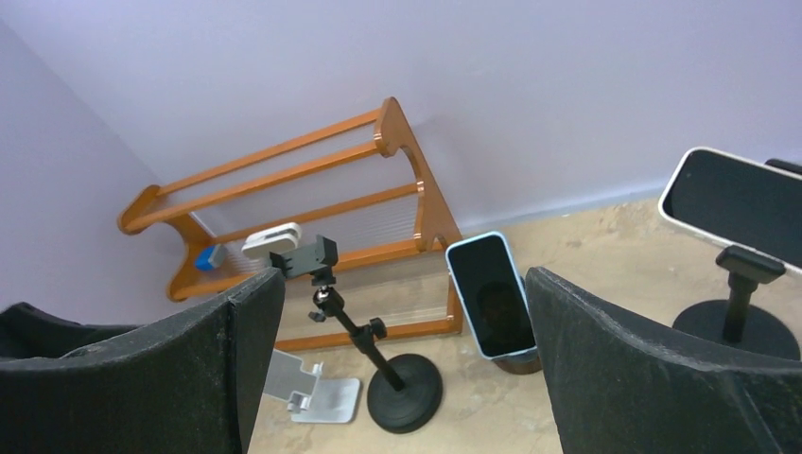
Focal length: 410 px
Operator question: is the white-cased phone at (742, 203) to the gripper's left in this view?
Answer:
no
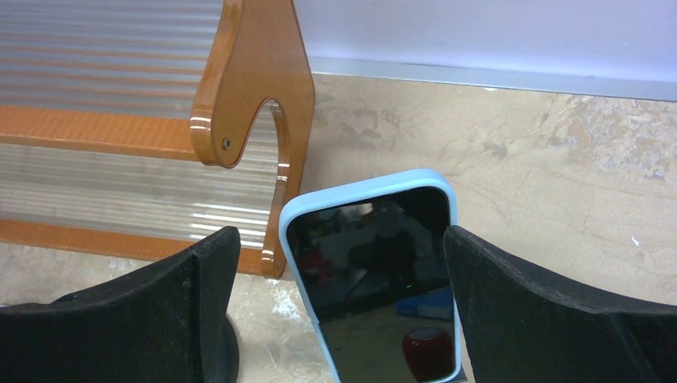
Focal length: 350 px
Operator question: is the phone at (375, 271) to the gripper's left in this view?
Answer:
no
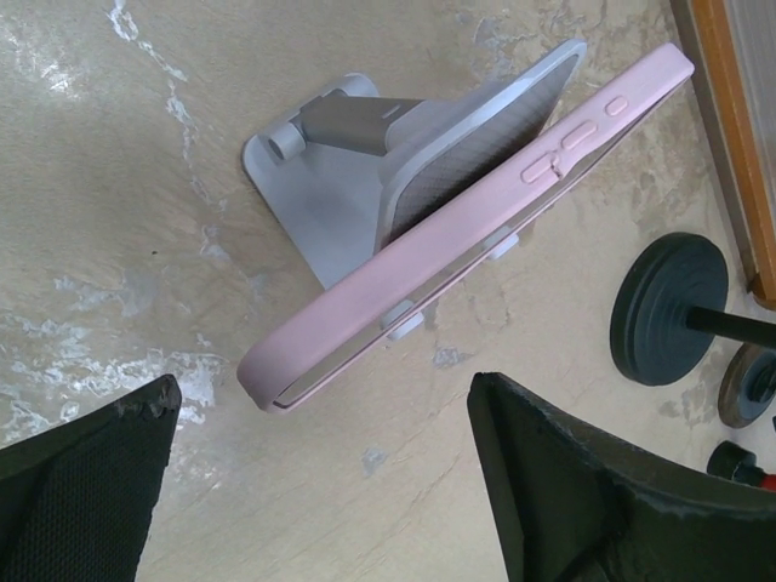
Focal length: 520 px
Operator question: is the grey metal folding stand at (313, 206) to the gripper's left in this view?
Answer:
yes
